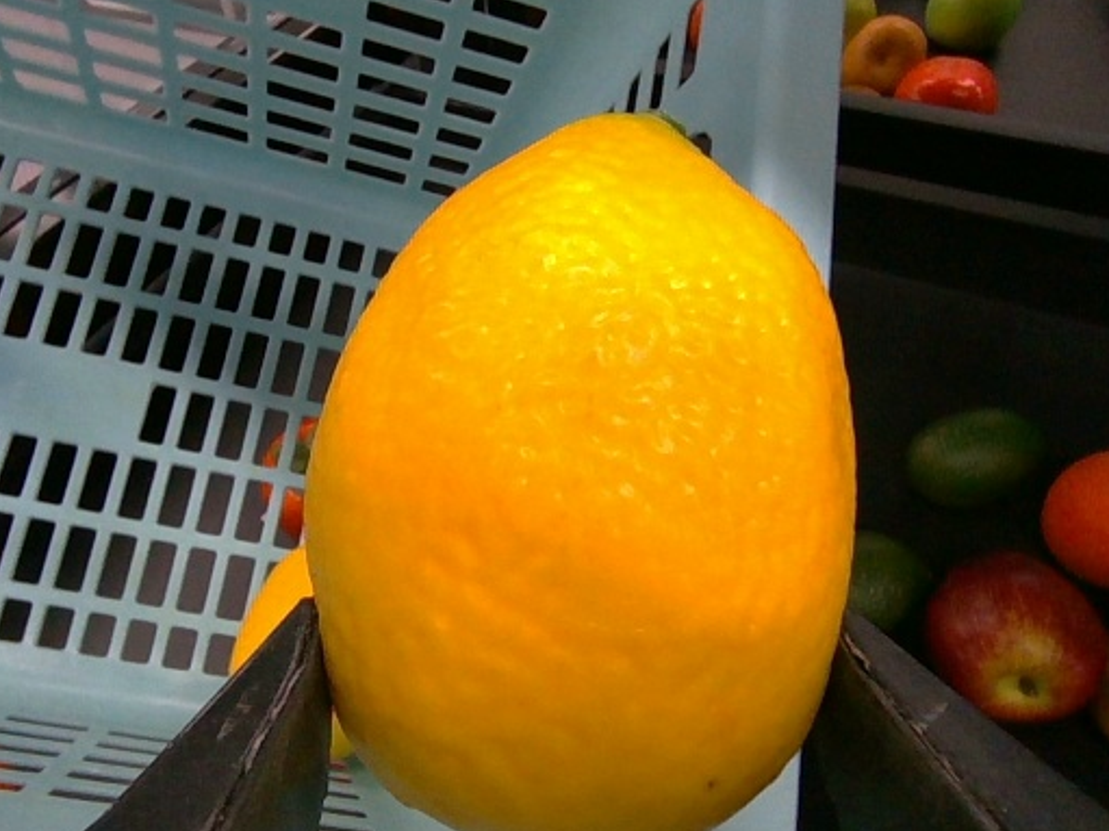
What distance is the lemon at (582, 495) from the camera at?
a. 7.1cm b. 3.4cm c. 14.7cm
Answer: a. 7.1cm
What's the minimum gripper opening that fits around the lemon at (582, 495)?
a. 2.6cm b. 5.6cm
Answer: b. 5.6cm
